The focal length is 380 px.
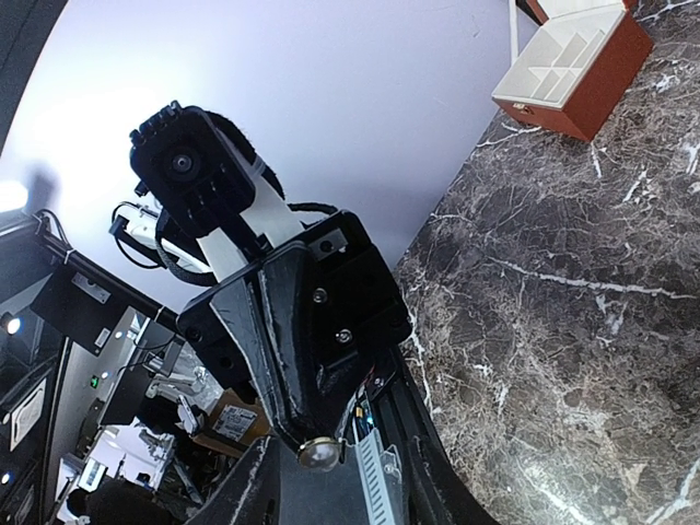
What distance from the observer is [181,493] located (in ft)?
9.492

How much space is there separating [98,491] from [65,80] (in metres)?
2.430

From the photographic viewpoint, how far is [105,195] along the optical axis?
0.680 meters

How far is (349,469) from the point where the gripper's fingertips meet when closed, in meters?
0.425

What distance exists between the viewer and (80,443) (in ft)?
11.609

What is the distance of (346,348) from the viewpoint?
156mm

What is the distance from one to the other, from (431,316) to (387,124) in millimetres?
393

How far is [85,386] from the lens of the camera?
12.929 feet

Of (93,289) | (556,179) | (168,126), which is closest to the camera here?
(168,126)

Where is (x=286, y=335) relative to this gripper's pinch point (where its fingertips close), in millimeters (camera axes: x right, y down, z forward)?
(-17, -29, 23)

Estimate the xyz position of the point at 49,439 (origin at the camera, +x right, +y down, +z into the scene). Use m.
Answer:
(-3.231, 1.959, 2.988)

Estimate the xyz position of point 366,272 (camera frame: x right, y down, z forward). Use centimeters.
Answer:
(1.2, 0.4, 17.1)

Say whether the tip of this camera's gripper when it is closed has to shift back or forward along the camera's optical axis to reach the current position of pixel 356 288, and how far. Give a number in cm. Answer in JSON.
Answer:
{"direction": "forward", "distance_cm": 7.6}

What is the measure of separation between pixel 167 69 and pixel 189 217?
66.7cm

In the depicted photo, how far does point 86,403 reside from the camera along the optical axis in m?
3.921

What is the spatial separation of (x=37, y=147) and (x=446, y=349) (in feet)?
2.992

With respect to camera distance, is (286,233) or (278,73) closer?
(286,233)

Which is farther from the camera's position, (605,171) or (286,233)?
(605,171)

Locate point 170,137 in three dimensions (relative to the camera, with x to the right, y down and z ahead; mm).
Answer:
(-64, -47, 126)

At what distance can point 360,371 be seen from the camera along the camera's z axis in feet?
0.498

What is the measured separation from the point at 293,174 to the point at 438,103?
12.67 inches

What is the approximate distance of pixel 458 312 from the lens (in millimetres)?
451

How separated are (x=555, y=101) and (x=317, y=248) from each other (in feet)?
1.455

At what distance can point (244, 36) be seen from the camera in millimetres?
620

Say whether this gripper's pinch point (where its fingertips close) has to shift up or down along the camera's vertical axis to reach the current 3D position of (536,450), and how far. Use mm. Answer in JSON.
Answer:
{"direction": "down", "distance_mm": 94}

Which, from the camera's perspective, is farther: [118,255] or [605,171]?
[118,255]

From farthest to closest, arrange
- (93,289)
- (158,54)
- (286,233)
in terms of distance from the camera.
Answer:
1. (93,289)
2. (158,54)
3. (286,233)
